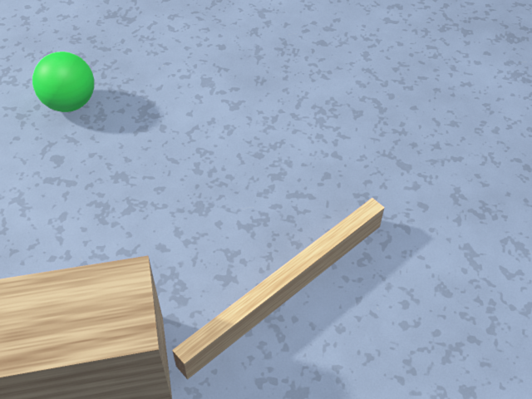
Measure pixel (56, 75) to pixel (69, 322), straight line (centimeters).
21.1
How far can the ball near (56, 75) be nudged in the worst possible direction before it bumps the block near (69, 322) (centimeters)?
16.9
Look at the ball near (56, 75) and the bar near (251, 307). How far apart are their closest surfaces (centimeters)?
19.8
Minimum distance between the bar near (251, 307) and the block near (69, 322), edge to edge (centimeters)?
0.4
